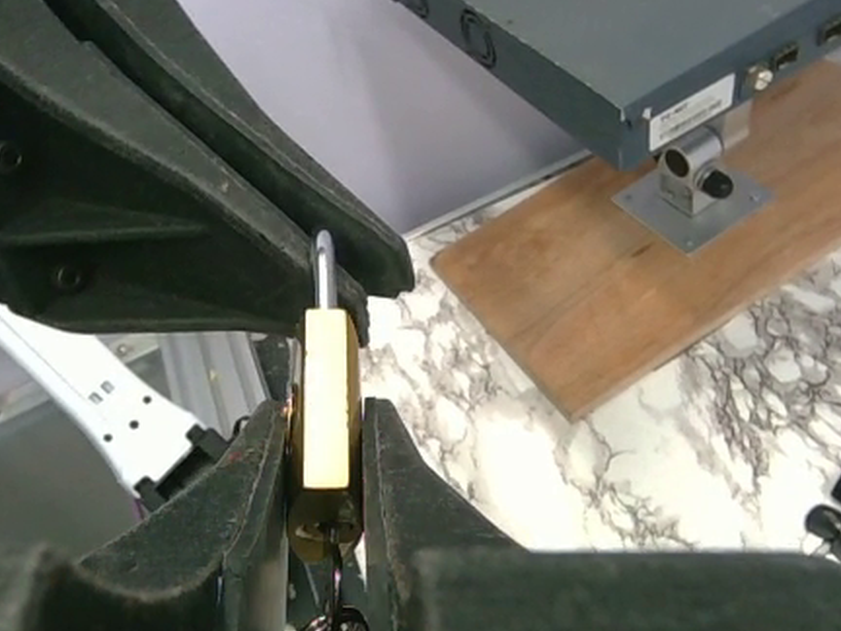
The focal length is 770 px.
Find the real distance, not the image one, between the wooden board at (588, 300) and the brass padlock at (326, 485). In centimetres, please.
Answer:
approx. 58.4 cm
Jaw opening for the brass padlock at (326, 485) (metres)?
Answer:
approx. 0.010 m
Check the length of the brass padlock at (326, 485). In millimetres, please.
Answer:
approx. 58 mm
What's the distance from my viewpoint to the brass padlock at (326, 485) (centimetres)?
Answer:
approx. 11.0 cm
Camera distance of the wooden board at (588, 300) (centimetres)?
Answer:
approx. 65.7 cm
